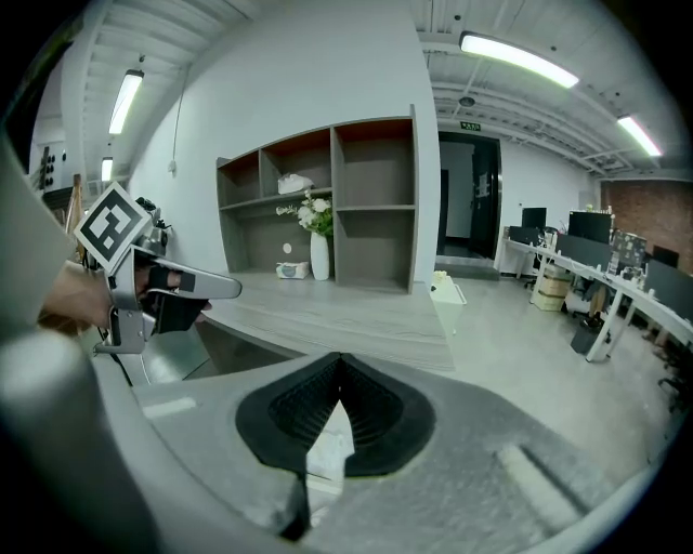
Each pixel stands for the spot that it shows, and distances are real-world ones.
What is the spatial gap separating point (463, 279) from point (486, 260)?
0.840 m

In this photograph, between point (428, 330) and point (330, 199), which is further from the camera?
point (330, 199)

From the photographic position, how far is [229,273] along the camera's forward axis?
0.767 metres

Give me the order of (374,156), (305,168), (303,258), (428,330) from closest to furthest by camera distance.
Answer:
(428,330)
(374,156)
(305,168)
(303,258)

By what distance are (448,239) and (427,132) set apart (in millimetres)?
3818

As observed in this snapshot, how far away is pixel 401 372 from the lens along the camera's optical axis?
7.5 cm

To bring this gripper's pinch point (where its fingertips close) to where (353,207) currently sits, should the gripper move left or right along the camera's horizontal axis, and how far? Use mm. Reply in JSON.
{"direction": "right", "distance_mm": 35}

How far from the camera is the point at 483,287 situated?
2.185 metres

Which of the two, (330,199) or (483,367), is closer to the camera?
(330,199)

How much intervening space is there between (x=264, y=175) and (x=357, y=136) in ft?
1.251

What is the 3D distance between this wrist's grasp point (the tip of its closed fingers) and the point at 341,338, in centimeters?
23.4

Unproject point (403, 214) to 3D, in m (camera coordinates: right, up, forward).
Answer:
(0.212, 0.218, 0.550)

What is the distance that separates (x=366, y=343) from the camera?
31.0 cm

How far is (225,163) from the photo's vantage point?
568 mm

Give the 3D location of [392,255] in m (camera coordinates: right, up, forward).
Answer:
(0.184, 0.075, 0.610)

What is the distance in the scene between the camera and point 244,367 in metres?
0.796

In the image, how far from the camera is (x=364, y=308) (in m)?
0.438

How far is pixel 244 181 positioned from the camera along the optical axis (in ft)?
2.282

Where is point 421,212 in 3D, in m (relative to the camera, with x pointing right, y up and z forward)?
(0.274, 0.223, 0.528)

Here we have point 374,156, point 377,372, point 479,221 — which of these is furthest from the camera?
point 479,221

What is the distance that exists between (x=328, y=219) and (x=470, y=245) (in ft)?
13.766

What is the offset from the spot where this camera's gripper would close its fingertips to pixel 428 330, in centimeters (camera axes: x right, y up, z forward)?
(19.5, -7.1, 22.8)

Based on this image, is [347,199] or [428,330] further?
[347,199]

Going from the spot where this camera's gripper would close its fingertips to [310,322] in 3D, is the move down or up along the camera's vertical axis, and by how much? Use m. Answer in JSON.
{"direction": "down", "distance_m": 0.061}

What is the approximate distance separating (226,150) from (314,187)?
0.660 meters

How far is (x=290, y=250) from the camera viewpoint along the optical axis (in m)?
0.748
